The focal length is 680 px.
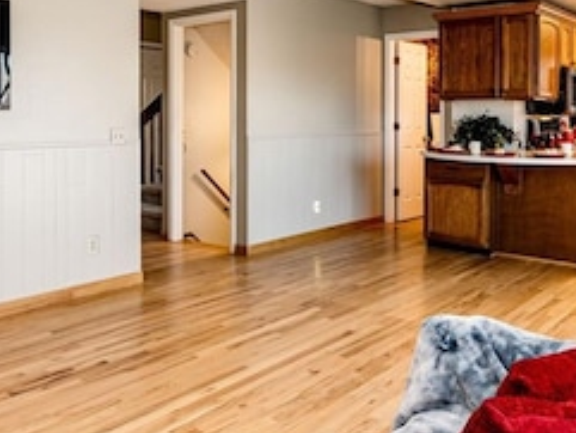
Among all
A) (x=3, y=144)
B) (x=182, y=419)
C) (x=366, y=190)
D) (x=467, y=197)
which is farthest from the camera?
(x=366, y=190)

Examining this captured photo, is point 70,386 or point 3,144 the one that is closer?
point 70,386

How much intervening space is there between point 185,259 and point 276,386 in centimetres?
288

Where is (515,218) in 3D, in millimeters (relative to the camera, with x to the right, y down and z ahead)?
(1944, -7, 5841)

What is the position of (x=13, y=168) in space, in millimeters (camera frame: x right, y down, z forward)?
(-1720, -319, 4266)

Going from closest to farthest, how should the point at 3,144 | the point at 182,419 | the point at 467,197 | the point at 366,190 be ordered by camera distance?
the point at 182,419, the point at 3,144, the point at 467,197, the point at 366,190

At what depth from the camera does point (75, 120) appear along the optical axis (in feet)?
15.0

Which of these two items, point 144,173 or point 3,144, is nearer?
point 3,144

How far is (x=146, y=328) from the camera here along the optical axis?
13.3 ft

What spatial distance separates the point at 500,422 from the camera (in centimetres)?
132

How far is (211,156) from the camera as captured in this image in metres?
6.67

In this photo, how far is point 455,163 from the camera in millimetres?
6004

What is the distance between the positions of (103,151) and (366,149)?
3.45 metres

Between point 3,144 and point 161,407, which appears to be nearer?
point 161,407

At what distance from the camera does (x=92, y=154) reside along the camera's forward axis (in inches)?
186

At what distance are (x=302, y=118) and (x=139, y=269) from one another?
2287 millimetres

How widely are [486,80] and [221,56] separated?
8.17 ft

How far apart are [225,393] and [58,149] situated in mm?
2213

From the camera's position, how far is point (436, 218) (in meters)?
6.20

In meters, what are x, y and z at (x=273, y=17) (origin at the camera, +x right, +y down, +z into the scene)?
(-0.13, -1.82, 6.01)

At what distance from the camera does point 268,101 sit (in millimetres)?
6107

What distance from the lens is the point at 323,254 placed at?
6.08m

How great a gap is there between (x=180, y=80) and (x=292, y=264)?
6.85ft
